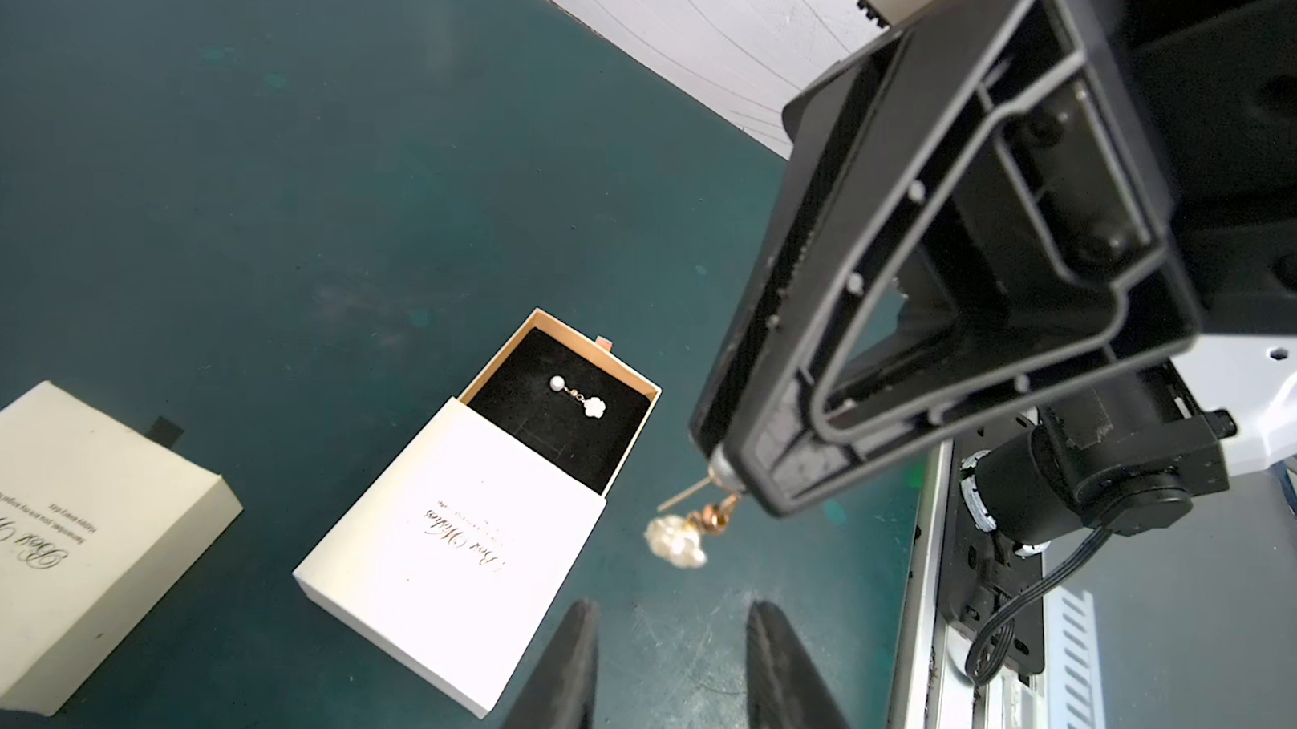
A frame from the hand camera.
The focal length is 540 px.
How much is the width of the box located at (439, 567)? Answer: 8.8 centimetres
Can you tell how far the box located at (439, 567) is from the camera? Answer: 21.9 centimetres
